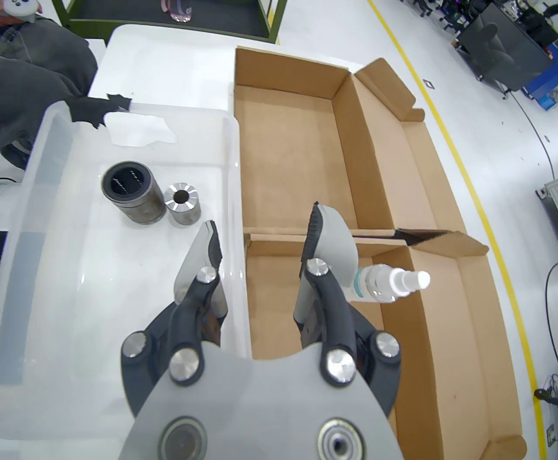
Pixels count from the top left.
the shorter silver collar at (183, 208) physical width:
0.037 m.
the spray bottle at (388, 286)-the shorter silver collar at (183, 208) closer to camera:
The spray bottle.
